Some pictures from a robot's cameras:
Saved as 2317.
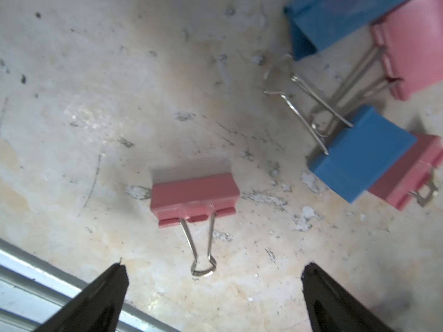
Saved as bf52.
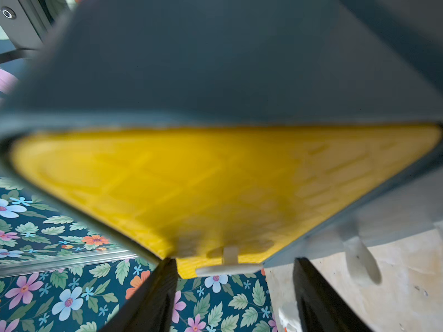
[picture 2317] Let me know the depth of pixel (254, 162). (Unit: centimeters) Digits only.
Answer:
12.4
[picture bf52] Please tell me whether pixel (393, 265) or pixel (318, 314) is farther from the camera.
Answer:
pixel (393, 265)
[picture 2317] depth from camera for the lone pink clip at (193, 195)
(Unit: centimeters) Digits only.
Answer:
10.9
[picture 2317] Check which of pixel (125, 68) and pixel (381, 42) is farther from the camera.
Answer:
pixel (381, 42)
